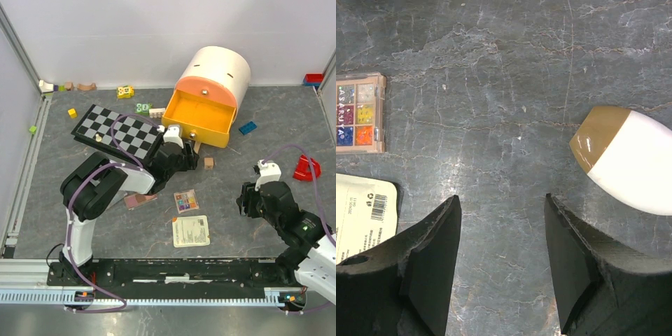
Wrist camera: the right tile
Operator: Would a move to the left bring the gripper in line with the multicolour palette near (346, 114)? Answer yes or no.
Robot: Yes.
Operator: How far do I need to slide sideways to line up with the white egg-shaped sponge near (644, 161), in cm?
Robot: Right: 10 centimeters.
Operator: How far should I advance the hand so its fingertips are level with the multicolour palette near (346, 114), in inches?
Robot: 5 inches.
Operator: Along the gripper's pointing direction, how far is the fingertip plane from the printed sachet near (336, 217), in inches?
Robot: 2 inches.
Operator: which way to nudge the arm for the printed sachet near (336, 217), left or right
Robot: Left.
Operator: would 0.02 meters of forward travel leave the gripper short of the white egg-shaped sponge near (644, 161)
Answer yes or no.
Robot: Yes.
